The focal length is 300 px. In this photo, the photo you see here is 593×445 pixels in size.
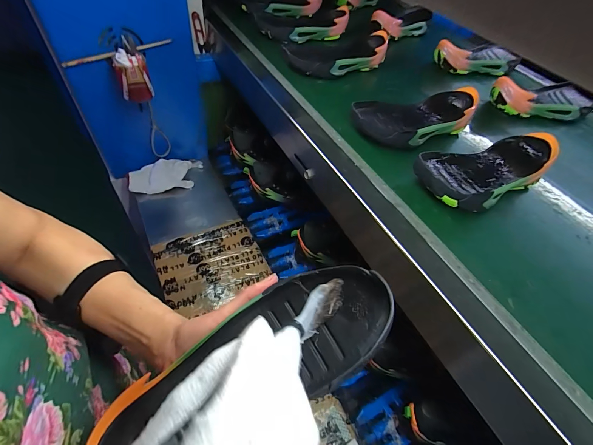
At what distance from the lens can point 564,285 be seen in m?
0.354

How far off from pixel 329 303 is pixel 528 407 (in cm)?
54.5

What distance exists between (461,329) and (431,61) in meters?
0.618

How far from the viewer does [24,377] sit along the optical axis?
18.2 centimetres

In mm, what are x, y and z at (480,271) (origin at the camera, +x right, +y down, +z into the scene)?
(216, 57, 352)

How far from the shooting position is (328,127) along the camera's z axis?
499 millimetres

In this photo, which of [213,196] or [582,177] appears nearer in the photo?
[582,177]

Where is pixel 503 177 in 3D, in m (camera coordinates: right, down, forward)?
(0.304, -0.066, 0.440)

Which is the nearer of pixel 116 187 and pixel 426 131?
pixel 426 131

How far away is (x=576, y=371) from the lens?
292 mm

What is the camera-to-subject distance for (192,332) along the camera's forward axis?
0.271 meters

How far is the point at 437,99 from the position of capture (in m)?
0.538

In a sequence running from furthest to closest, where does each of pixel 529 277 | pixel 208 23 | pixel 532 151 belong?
pixel 208 23 > pixel 532 151 > pixel 529 277

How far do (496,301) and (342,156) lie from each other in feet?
0.884

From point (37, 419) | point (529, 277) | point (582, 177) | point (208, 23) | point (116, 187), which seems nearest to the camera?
point (37, 419)

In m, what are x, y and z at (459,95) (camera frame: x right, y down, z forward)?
(0.292, -0.228, 0.538)

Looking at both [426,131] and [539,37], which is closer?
[426,131]

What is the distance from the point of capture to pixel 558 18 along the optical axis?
801mm

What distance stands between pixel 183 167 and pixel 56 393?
2.449 ft

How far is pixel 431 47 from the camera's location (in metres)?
0.753

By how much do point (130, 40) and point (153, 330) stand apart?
64.7 cm

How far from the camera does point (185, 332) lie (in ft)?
0.892

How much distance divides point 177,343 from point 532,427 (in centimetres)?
62.3
